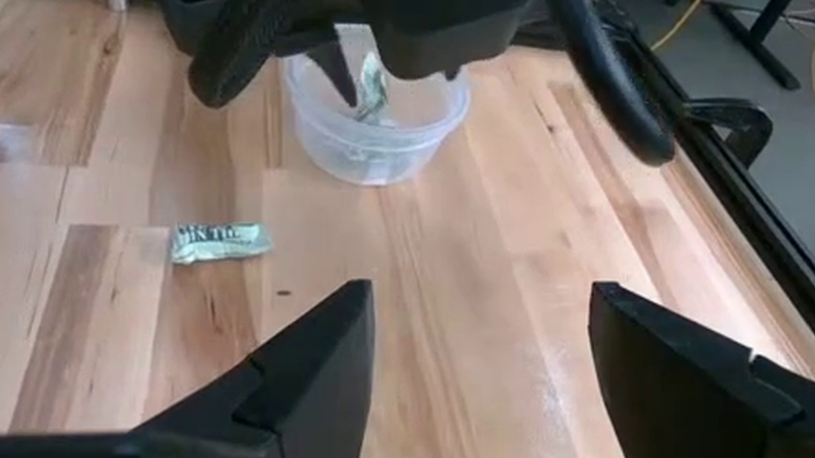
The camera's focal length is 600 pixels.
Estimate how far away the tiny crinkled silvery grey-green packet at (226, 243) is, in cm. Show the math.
Physical size ≈ 4.5 cm
Edge pixels: (172, 243), (270, 243)
Apparent size = 270 - 172 = 98 px
Distance = focal length · physical size / apparent size = 600 · 4.5 / 98 = 27.6 cm
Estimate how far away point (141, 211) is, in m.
0.29
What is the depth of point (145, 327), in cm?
25.2
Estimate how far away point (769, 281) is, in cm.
37.6
